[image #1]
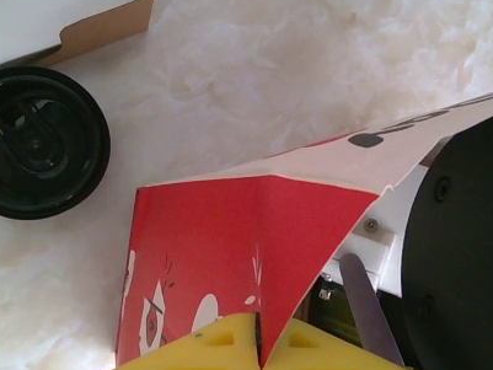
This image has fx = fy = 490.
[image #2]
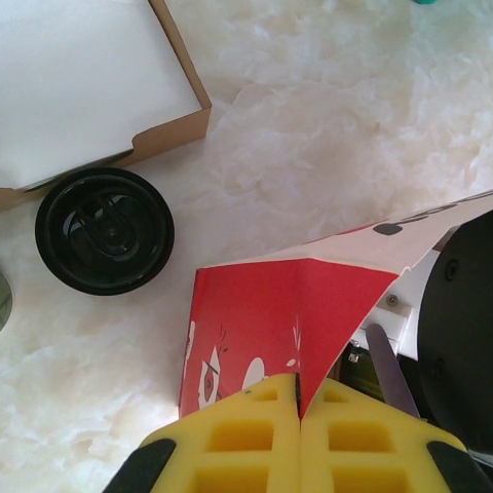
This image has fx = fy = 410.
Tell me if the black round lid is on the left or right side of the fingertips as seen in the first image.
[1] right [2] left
[2] left
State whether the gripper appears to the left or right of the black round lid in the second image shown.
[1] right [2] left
[1] right
